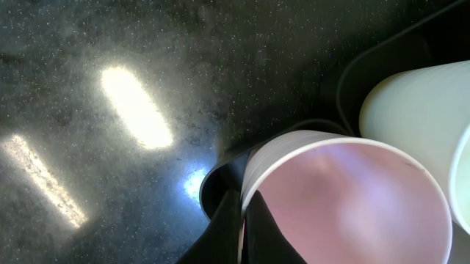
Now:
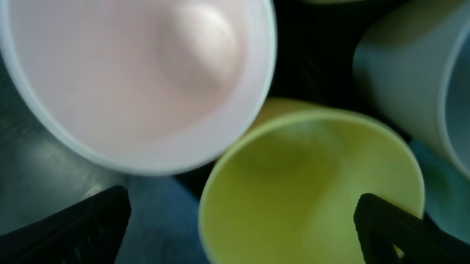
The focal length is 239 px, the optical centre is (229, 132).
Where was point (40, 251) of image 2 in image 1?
on the gripper
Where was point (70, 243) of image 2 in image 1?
on the gripper
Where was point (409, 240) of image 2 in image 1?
on the gripper
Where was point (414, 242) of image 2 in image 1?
on the gripper
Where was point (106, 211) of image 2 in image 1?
on the gripper
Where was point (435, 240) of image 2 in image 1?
on the gripper
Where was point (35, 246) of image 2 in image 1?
on the gripper
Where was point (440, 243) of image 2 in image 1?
on the gripper
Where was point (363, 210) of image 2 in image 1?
on the gripper
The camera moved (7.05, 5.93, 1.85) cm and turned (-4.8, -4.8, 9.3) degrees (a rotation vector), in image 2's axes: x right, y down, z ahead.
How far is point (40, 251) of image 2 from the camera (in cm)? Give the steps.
In image 1: it moves with the camera, so can't triangulate
Estimated depth ≈ 5.8 cm
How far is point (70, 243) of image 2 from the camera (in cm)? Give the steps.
In image 1: it moves with the camera, so can't triangulate
Estimated depth ≈ 6.5 cm
